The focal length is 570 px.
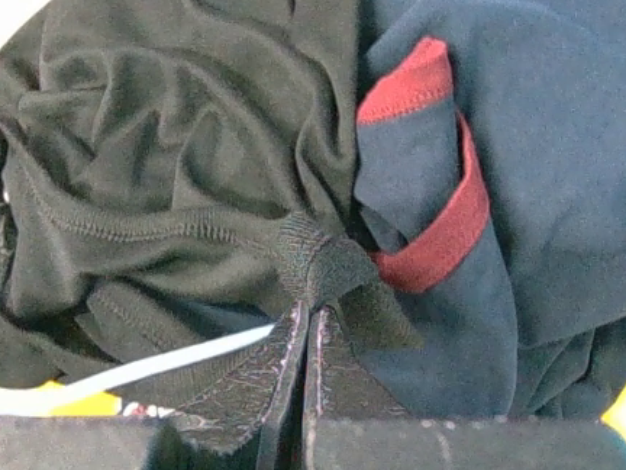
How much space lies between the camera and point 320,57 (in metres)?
0.240

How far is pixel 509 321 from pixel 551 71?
0.096 m

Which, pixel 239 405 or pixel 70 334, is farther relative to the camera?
pixel 70 334

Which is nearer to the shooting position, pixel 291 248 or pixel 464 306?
pixel 291 248

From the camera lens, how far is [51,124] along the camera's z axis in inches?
11.90

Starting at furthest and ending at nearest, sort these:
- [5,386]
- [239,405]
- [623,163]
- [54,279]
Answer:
1. [5,386]
2. [54,279]
3. [623,163]
4. [239,405]

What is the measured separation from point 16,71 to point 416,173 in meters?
0.279

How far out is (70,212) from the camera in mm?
245

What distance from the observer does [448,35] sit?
22.3 centimetres

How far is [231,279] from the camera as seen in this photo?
0.226 m

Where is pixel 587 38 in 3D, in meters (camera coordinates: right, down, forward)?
(0.104, -0.074, 0.213)

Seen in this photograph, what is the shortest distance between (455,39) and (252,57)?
0.093 m

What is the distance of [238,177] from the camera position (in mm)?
260

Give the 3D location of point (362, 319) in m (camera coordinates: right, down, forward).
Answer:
(0.015, 0.025, 0.168)

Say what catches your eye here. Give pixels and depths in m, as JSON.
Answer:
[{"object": "navy garment", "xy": [554, 121], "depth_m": 0.213}]

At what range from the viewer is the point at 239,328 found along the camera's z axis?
23.6 centimetres

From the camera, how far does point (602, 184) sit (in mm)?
208

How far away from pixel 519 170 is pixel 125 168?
175 millimetres
